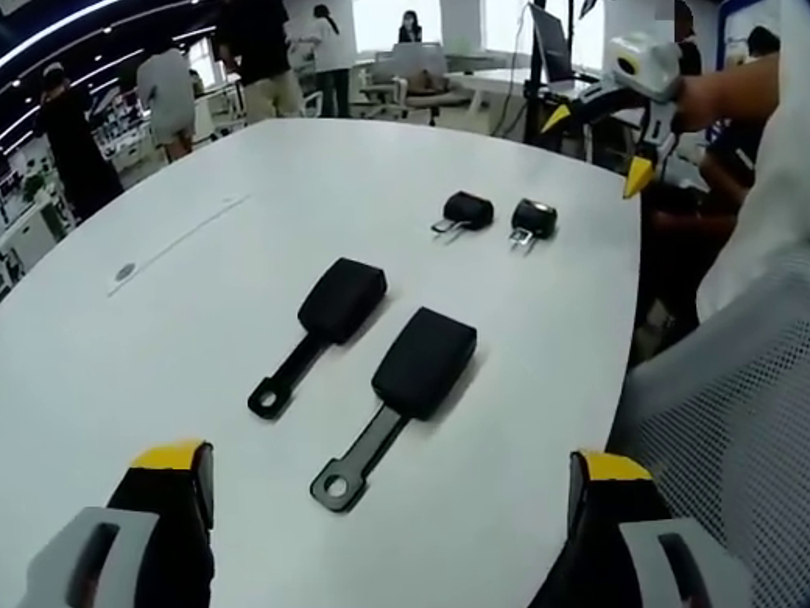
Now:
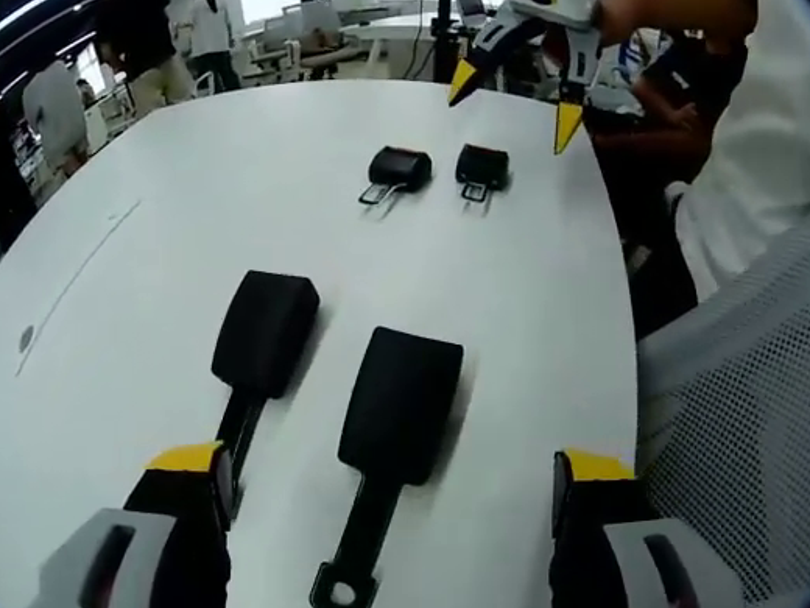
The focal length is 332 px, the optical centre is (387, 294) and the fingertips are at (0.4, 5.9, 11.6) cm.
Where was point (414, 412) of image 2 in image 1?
[432, 362]
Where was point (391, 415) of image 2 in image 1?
[415, 360]
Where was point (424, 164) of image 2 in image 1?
[487, 210]
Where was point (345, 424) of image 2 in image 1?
[381, 363]
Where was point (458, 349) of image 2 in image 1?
[473, 332]
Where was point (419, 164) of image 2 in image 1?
[484, 209]
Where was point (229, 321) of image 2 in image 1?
[318, 287]
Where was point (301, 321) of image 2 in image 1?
[371, 297]
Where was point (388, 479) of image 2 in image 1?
[401, 409]
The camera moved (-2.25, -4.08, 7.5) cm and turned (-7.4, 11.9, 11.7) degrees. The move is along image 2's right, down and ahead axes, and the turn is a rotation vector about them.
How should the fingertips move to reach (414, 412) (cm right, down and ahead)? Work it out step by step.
Same point in image 1: (432, 362)
Lens distortion: small
Corrected for the turn = (432, 362) rotated by (7.4, -11.9, -11.7) degrees = (371, 315)
Shift in y = 315 - 412 = -97 px
Pixels from centre = 315 - 294 = 21 px
Depth = (focal length · move down - pixels from centre · move ahead) / shift = (332 · (-4.08) - 21 · 7.5) / (-97) = (-1354.56 - 157.5) / (-97) = -1512.06 / (-97) = 15.6 cm
Right of the camera ≈ 1.3 cm
Down from the camera ≈ 5.8 cm
From the fingertips = (right, down, depth) - fingertips = (1.3, 5.8, 15.6) - (0.4, 5.9, 11.6) = (0.9, -0.1, 4.0) cm
Between the fingers? no
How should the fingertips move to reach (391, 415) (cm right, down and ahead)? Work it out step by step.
Same point in image 1: (415, 360)
Lens distortion: small
Corrected for the turn = (415, 360) rotated by (7.4, -11.9, -11.7) degrees = (355, 317)
Shift in y = 317 - 415 = -98 px
Pixels from centre = 317 - 294 = 23 px
Depth = (focal length · move down - pixels from centre · move ahead) / shift = (332 · (-4.08) - 23 · 7.5) / (-98) = (-1354.56 - 172.5) / (-98) = -1527.06 / (-98) = 15.6 cm
Right of the camera ≈ 0.2 cm
Down from the camera ≈ 5.9 cm
From the fingertips = (right, down, depth) - fingertips = (0.2, 5.9, 15.6) - (0.4, 5.9, 11.6) = (-0.2, 0.0, 4.0) cm
Between the fingers? no
